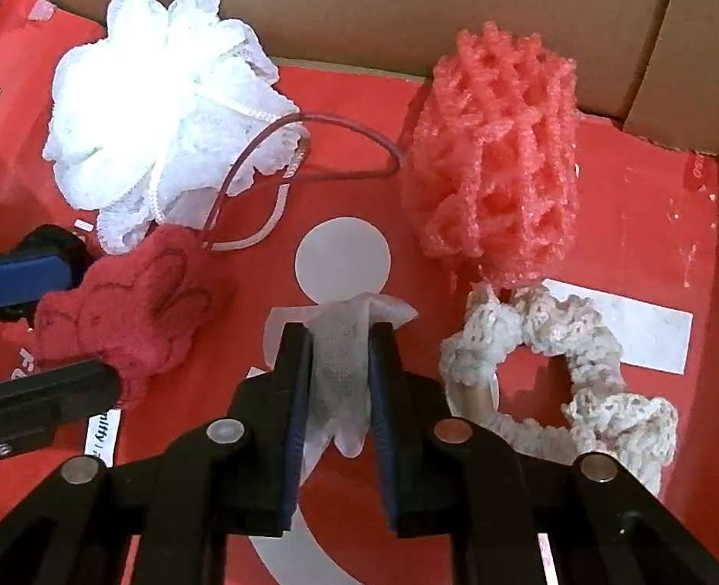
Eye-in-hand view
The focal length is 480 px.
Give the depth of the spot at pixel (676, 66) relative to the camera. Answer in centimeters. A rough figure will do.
11 centimeters
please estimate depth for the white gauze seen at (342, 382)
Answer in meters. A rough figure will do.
0.13 meters
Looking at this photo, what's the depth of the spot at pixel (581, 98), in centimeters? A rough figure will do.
14 centimeters
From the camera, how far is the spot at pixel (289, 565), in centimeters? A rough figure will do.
13 centimeters
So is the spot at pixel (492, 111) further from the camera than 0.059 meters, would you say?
yes
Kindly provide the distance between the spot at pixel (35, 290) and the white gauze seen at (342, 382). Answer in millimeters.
110 millimeters
